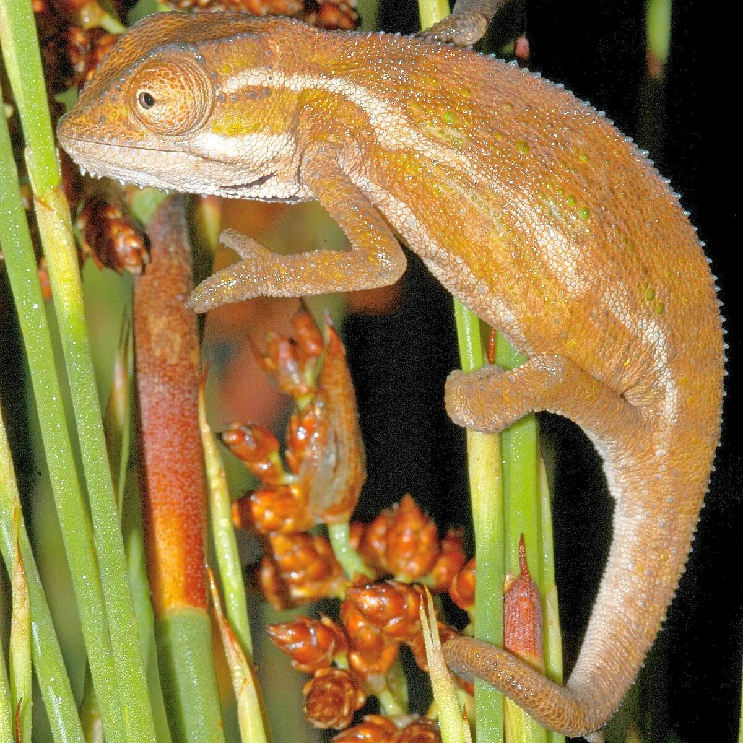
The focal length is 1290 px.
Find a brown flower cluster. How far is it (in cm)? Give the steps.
Pixel: (311, 557)
Endpoints: (296, 316), (386, 738)
Apparent size = sqrt((386 - 296)^2 + (738 - 316)^2) = 431 px
Real size ≈ 3.4 cm
Depth = focal length * real size / apparent size = 1290 * 3.4 / 431 = 10.2 cm
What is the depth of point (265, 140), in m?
0.10
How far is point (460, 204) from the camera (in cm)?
9.5
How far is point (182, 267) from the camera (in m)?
0.10
